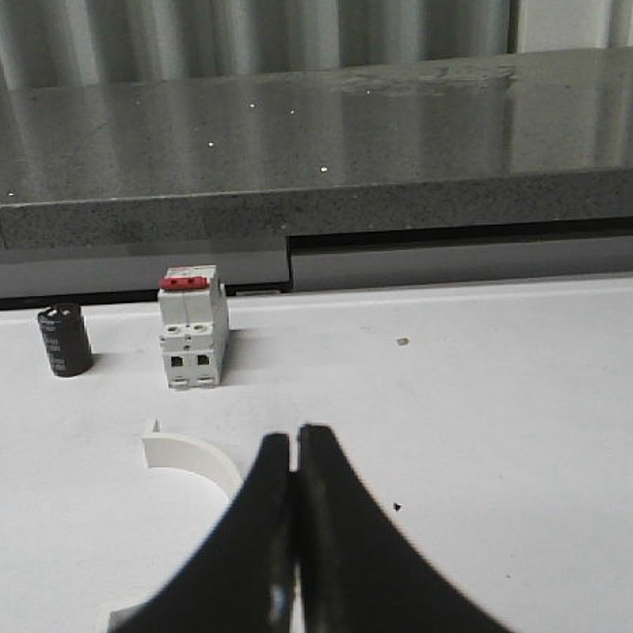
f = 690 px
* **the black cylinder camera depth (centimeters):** 48.4
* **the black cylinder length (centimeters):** 5.2
